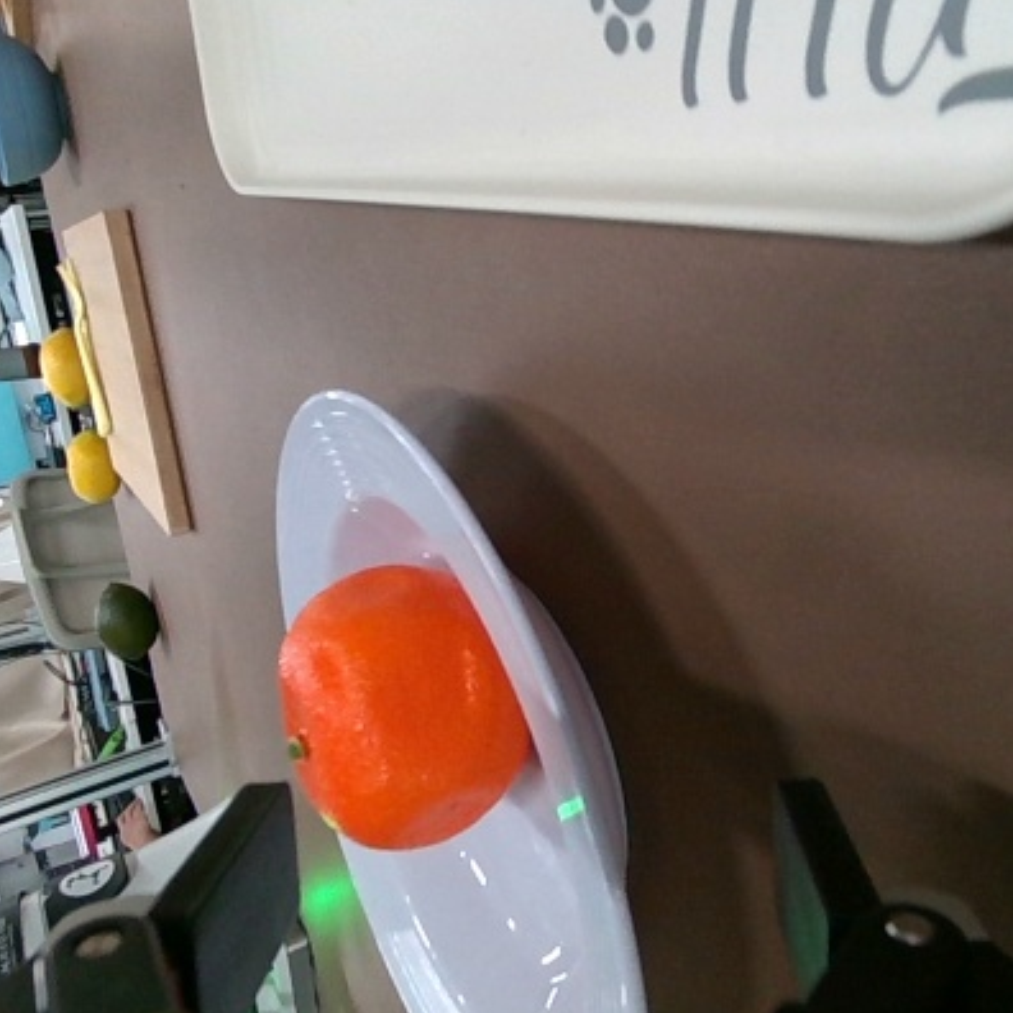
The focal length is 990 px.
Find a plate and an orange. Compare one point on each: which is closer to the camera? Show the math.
Plate: pixel (500, 924), depth ≈ 29.5 cm
Orange: pixel (408, 732), depth ≈ 24.0 cm
Compare the depths: 24.0 < 29.5
Answer: orange
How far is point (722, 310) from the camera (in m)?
0.174
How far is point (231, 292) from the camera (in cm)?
48.4
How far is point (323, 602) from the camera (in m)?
0.260
